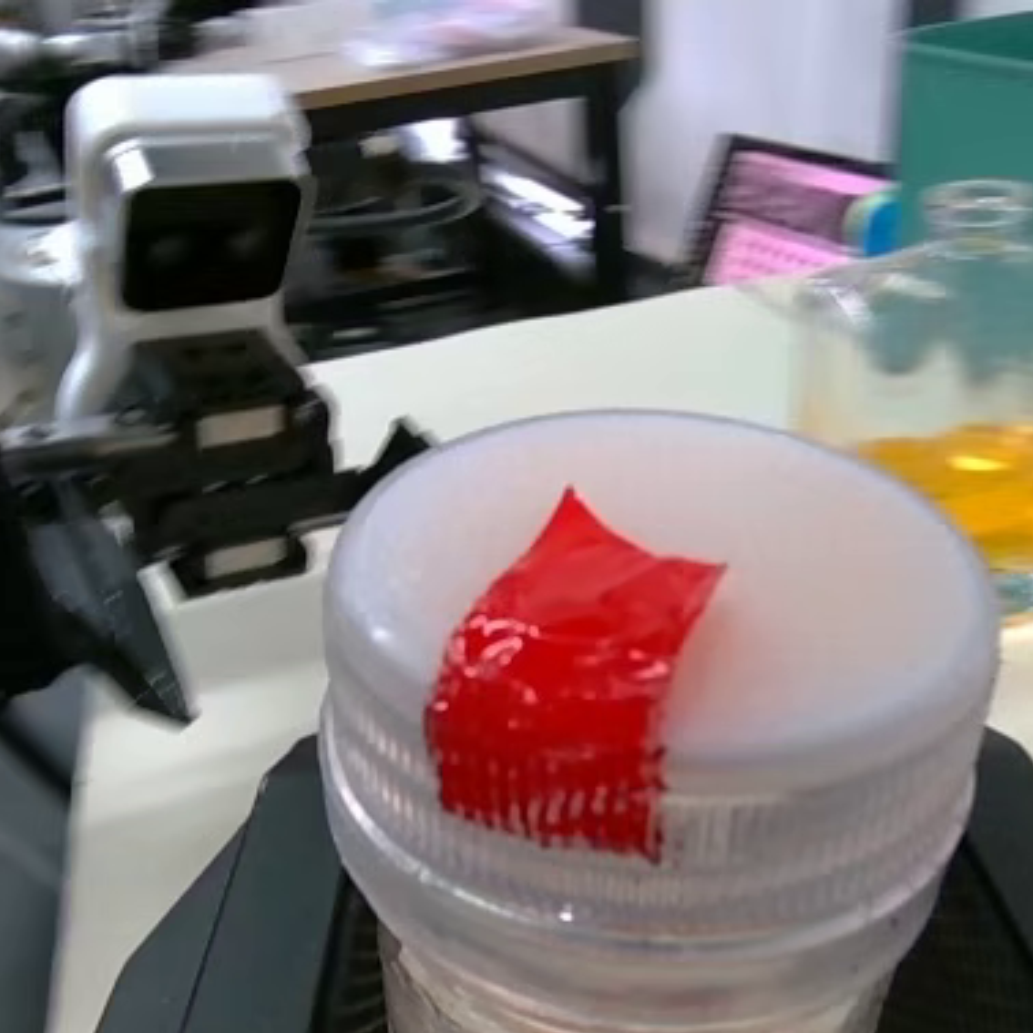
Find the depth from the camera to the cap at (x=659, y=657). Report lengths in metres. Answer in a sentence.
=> The cap at (x=659, y=657) appears at a camera distance of 0.06 m.
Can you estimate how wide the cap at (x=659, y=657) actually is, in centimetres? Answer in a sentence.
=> The true width of the cap at (x=659, y=657) is 4 cm.
